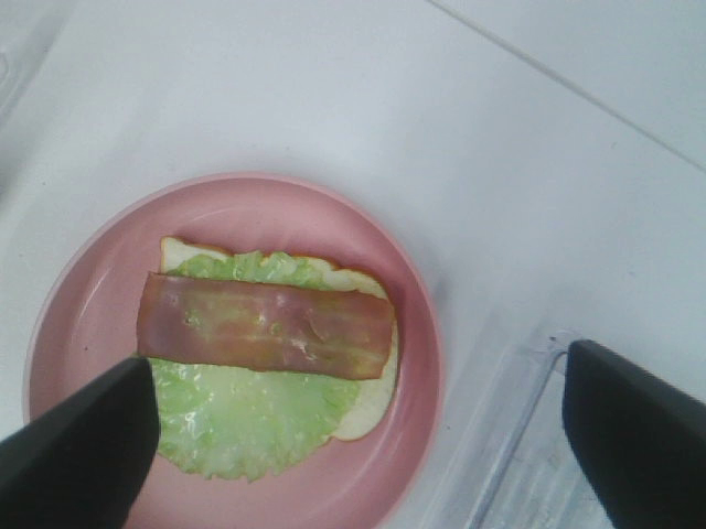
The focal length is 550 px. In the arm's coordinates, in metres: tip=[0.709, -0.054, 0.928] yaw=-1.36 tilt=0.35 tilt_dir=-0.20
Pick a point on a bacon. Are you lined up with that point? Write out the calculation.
Bacon: at (254, 325)
Going straight down, the gripper lands at: (297, 291)
Offset right in the image ≈ -0.021 m
Offset up in the image ≈ -0.016 m
Image right, in the arm's axes = (cos(yaw), sin(yaw)) = (cos(-1.36), sin(-1.36)) = (0.209, -0.978)
Image up, in the arm's axes = (-sin(yaw), cos(yaw)) = (0.978, 0.209)
Move = offset right · image right + offset up · image up = -0.021 · (0.209, -0.978) + (-0.016) · (0.978, 0.209) = (-0.020, 0.017) m
Goal = tip + move = (0.709, -0.054) + (-0.020, 0.017) = (0.689, -0.037) m
Length of the move = √((-0.020)² + 0.017²) = 0.026 m
Lined up (within 0.02 m)? 0.026 ≥ 0.02, so no
